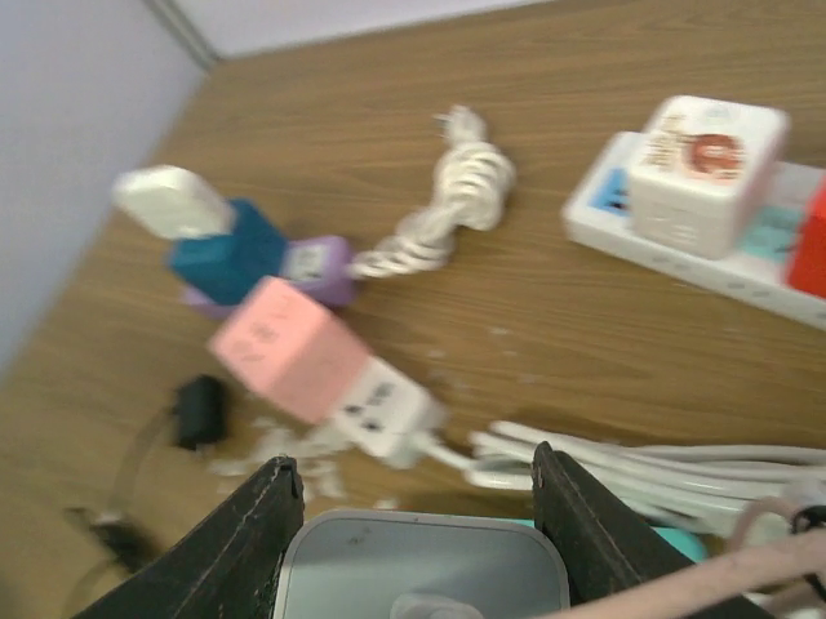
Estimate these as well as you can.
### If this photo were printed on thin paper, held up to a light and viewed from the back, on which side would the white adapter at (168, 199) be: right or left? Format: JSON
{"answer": "right"}

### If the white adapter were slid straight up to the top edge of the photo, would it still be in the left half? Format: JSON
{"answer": "yes"}

